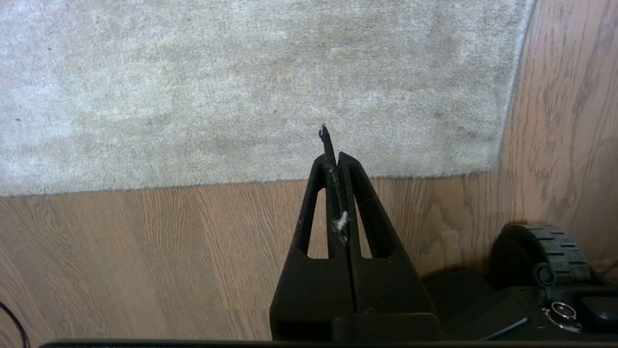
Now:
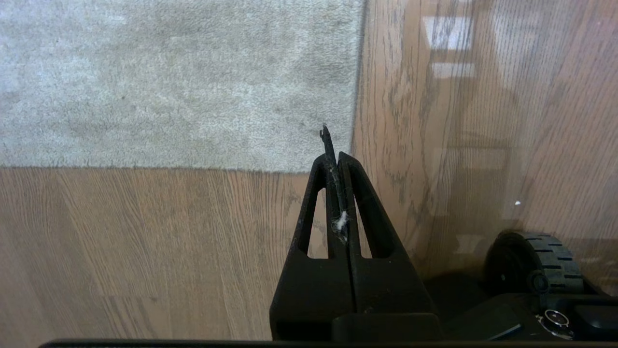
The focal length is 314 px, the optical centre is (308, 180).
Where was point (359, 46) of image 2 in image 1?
[523, 45]
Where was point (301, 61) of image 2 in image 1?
[467, 64]
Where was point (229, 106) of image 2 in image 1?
[384, 114]
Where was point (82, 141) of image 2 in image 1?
[227, 158]
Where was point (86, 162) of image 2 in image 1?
[229, 179]
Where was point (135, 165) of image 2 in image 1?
[278, 178]
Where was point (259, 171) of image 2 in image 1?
[409, 176]
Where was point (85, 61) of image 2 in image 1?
[241, 78]
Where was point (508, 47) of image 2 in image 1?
out of view
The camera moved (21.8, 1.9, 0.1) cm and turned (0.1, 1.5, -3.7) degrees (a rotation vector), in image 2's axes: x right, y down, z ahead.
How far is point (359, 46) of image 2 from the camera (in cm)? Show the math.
In image 1: (523, 45)
Lens distortion: small
Without the rotation = (523, 45) rotated by (-0.1, -1.5, 3.7) degrees = (519, 62)
Disparity in x = 519 − 359 = 160 px
Pixels from centre = 519 − 308 = 211 px
Depth = (focal length × move right − pixels from centre × move ahead) / disparity = (314 × 21.8 − 211 × 0.1) / 160 = (6845.2 − 21.1) / 160 = 6824.1 / 160 = 42.7 cm
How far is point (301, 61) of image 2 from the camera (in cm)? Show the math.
In image 1: (467, 64)
Lens distortion: small
Without the rotation = (467, 64) rotated by (-0.1, -1.5, 3.7) degrees = (464, 76)
Disparity in x = 464 − 301 = 163 px
Pixels from centre = 464 − 308 = 156 px
Depth = (focal length × move right − pixels from centre × move ahead) / disparity = (314 × 21.8 − 156 × 0.1) / 163 = (6845.2 − 15.6) / 163 = 6829.6 / 163 = 41.9 cm
